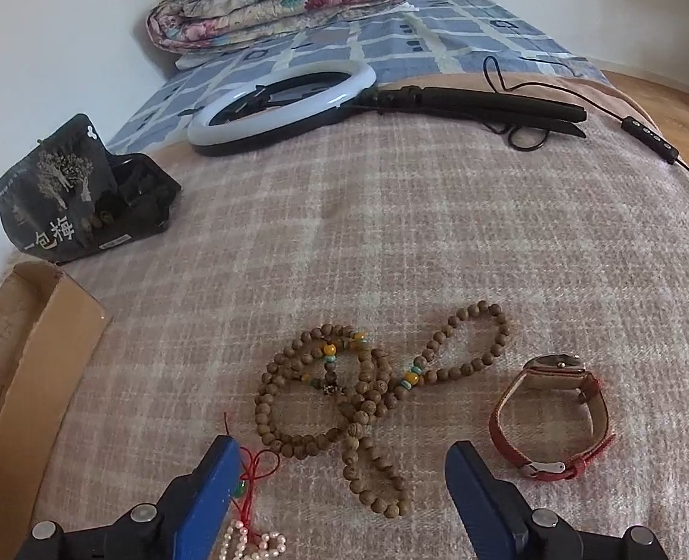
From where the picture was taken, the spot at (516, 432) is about 150 millimeters away.
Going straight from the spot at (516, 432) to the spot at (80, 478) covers 281 millimeters.
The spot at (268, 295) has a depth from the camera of 236 millimeters.
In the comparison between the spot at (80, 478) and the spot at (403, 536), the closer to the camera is the spot at (403, 536).
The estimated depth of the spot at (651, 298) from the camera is 170 millimeters.
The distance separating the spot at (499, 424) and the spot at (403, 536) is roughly 66 millimeters.
